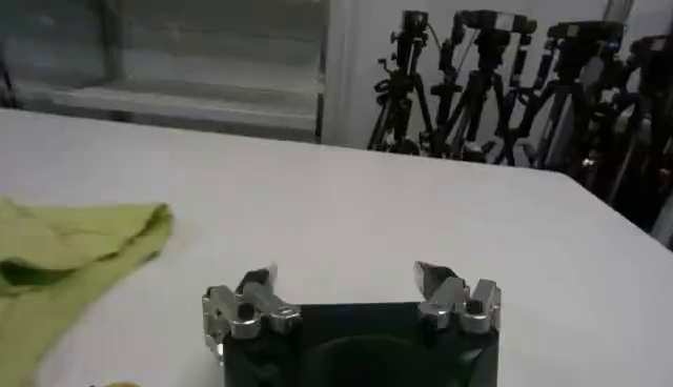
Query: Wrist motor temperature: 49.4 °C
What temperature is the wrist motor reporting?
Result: 49.4 °C
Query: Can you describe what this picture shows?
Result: A robot gripper is over a white table with a crumpled cloth on the left, and several black tripods stand in the background.
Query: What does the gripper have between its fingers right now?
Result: There is nothing between the gripper's fingers.
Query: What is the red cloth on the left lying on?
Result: The cloth on the left is actually yellow-green, and it is lying on a white table.
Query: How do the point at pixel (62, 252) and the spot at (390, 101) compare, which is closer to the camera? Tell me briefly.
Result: The point at pixel (62, 252) is the nearer one.
